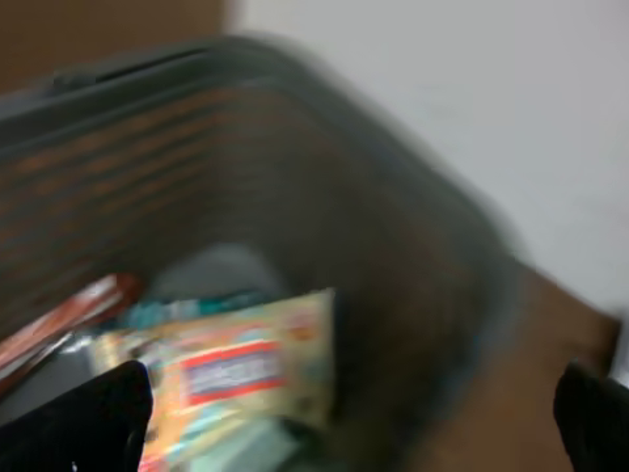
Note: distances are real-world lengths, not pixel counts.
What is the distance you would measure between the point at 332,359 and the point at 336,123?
0.728 feet

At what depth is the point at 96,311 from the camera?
41.3 centimetres

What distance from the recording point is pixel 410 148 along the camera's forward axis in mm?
302

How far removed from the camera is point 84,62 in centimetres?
67.2

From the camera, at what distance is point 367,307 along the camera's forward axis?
399 millimetres

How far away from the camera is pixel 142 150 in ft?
1.164

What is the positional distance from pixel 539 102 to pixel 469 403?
367mm

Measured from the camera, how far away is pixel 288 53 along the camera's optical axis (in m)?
0.326

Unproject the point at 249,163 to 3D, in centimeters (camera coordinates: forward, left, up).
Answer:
(41.1, 6.0, 6.9)

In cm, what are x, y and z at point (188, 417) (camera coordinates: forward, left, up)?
(34.6, 10.0, -14.4)

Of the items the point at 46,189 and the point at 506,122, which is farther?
the point at 506,122

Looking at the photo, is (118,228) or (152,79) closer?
(152,79)

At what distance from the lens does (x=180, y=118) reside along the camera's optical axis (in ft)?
1.197

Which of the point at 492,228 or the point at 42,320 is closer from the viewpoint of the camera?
the point at 492,228

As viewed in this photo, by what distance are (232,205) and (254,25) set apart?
13.94 inches

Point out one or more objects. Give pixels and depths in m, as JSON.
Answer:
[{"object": "red-brown wrapper", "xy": [47, 342], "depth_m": 0.395}]

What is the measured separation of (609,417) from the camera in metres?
0.071
